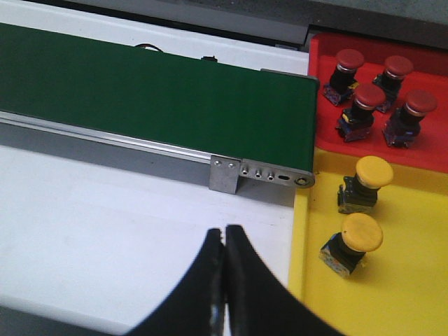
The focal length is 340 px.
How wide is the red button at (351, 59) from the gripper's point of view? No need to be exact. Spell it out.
Thirty-five millimetres
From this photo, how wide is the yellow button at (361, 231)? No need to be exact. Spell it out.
Thirty-seven millimetres
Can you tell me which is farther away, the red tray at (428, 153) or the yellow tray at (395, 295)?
The red tray
